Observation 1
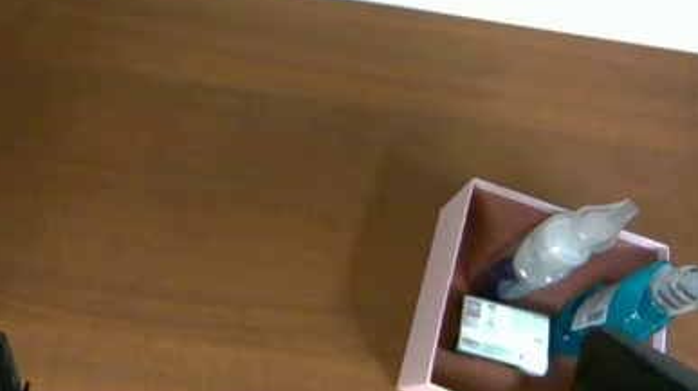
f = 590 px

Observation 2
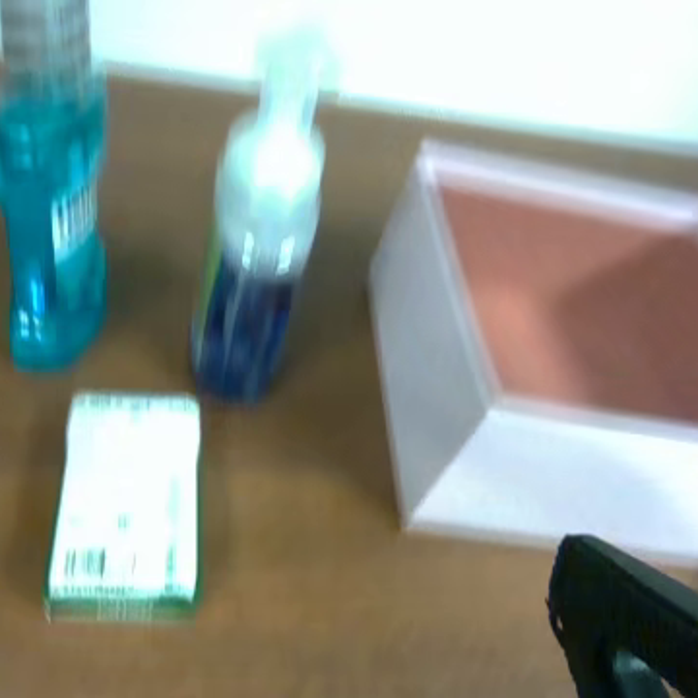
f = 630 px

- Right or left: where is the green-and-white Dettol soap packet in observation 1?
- right
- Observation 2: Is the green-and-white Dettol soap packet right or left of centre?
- left
